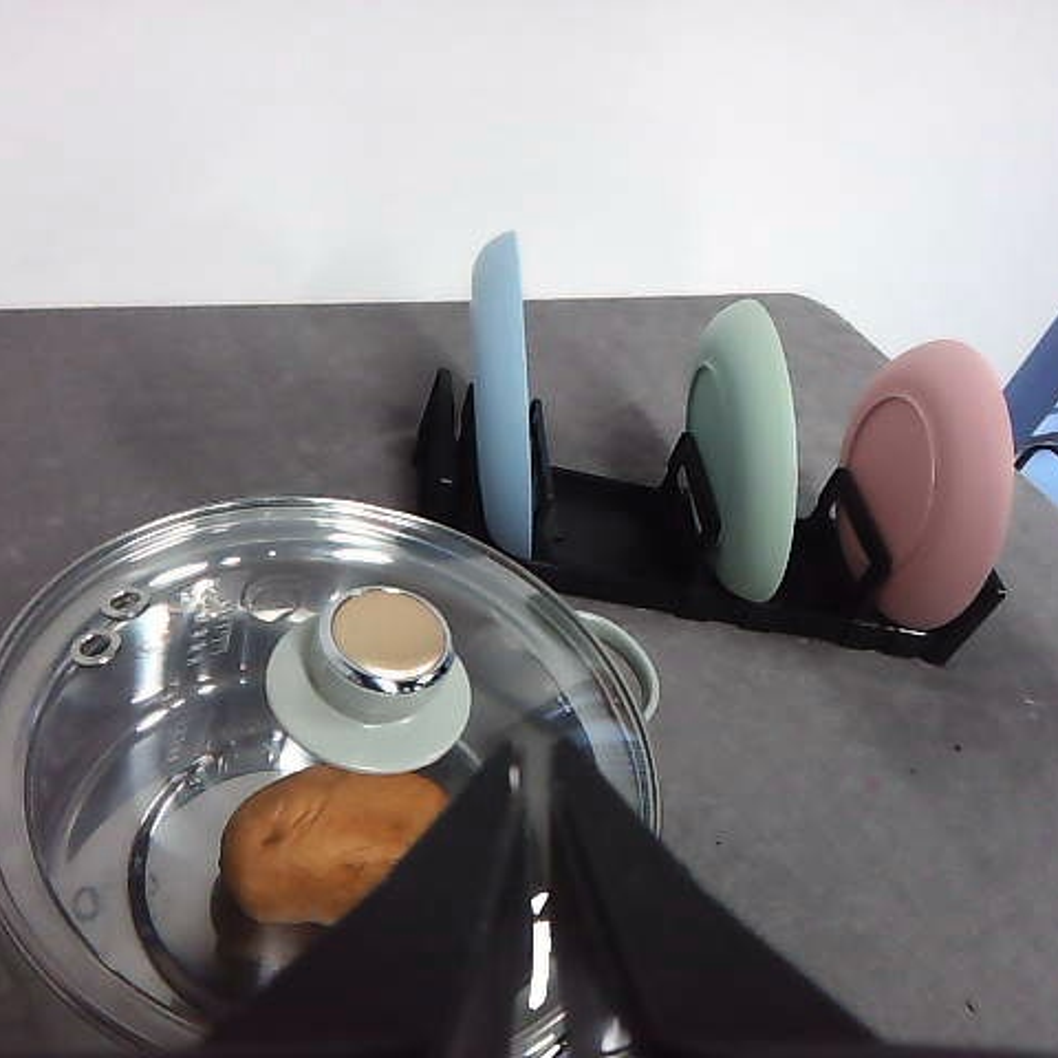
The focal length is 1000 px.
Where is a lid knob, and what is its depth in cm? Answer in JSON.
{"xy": [389, 662], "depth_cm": 32.4}
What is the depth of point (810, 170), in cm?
103.0
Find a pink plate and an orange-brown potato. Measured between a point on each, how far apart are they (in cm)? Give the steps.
Pink plate: pixel (926, 474), depth ≈ 64.3 cm
Orange-brown potato: pixel (329, 847), depth ≈ 37.9 cm
Offset in the image plane ≈ 35.9 cm
Depth offset = 64.3 - 37.9 = 26.4 cm
Distance = sqrt(offset in the image plane^2 + depth offset^2) = sqrt(35.9^2 + 26.4^2) = 44.6 cm
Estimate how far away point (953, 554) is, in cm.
62.9
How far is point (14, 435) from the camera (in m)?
0.611
